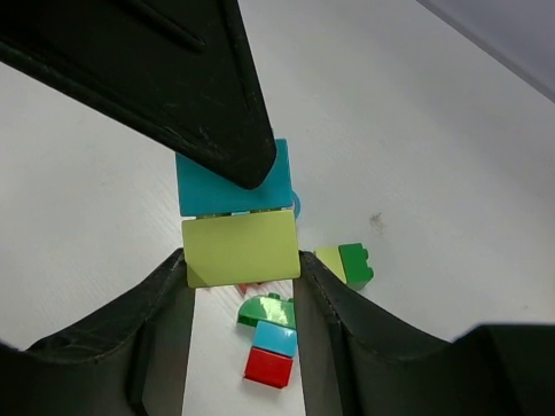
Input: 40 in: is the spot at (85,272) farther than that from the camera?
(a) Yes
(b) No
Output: b
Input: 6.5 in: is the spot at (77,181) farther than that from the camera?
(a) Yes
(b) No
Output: a
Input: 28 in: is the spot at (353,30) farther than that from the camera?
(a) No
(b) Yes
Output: a
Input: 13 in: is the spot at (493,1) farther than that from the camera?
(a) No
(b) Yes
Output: b
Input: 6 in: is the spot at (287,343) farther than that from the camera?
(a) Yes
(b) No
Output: a
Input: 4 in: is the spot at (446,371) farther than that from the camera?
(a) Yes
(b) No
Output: b
